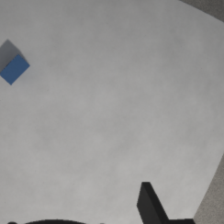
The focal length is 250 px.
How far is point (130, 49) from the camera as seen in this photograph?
431 mm

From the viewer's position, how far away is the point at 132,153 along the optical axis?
49.9 cm

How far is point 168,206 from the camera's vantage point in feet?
1.937

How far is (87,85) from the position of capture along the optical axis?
0.423 meters

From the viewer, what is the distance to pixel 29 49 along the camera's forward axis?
37.0cm

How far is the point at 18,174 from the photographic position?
426mm

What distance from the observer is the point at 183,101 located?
1.653 ft

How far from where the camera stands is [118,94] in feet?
1.469

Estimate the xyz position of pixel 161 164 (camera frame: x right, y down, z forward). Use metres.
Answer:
(0.110, 0.110, 0.536)

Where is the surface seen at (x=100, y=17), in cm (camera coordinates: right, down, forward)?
(-1.3, -15.4, 39.6)
